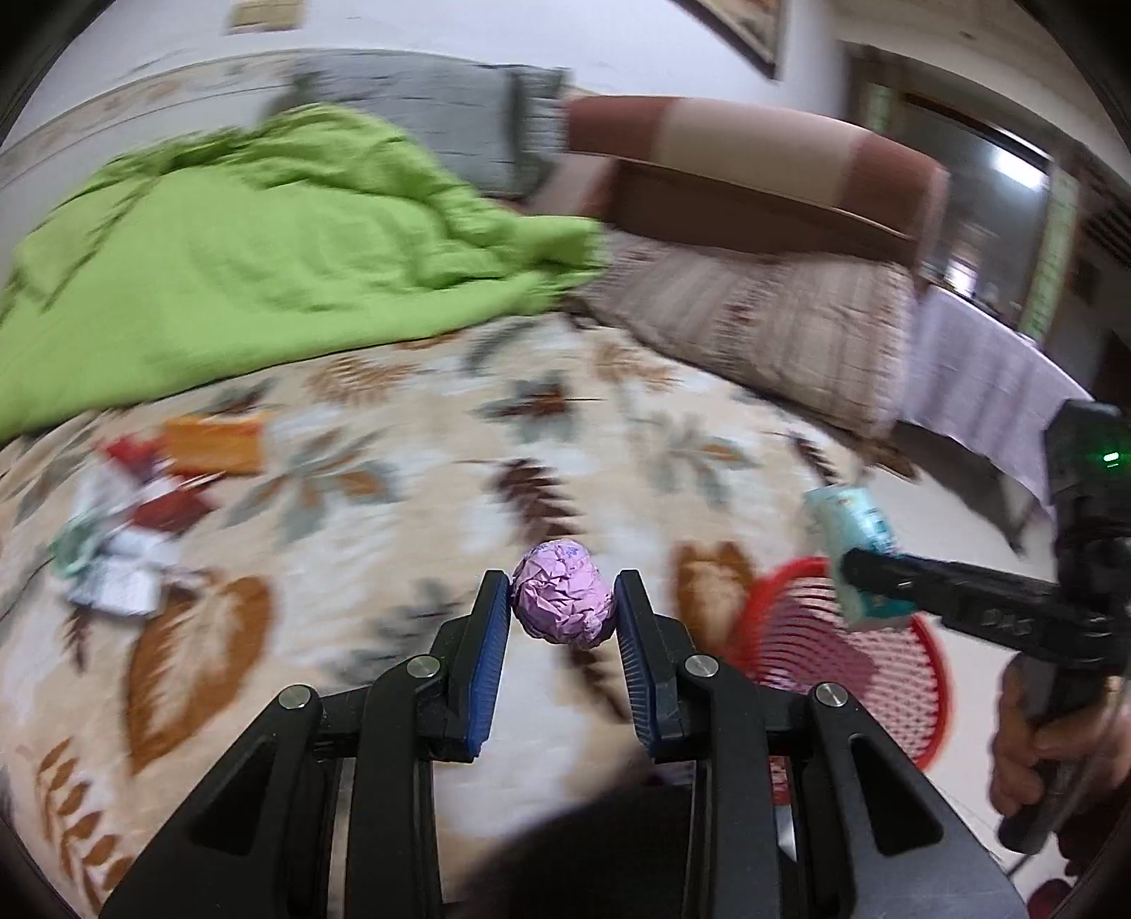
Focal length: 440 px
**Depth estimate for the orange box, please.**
279 mm

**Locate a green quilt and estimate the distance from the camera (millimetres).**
(x=248, y=248), 459 mm

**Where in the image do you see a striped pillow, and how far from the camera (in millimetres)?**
(x=764, y=326), 592 mm

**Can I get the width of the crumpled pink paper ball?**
25 mm

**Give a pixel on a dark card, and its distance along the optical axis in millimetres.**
Not found

